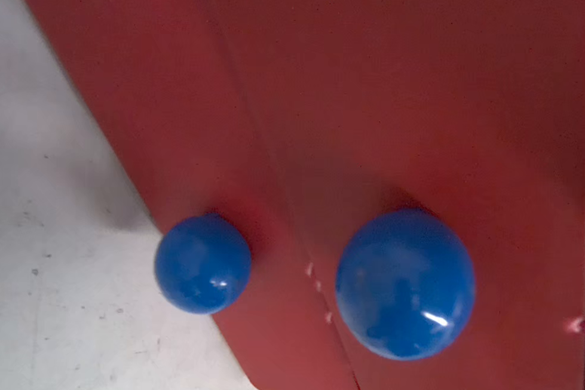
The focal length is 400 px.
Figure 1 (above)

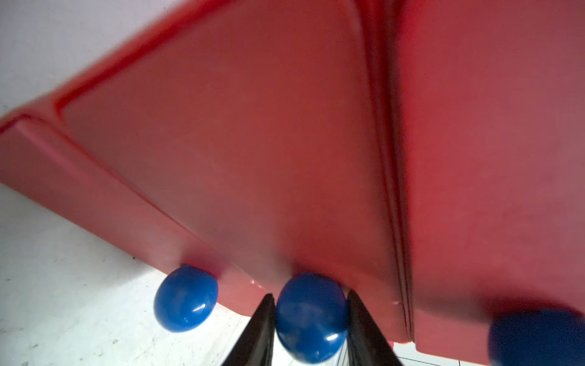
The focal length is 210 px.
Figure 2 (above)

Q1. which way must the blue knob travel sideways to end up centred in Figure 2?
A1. right

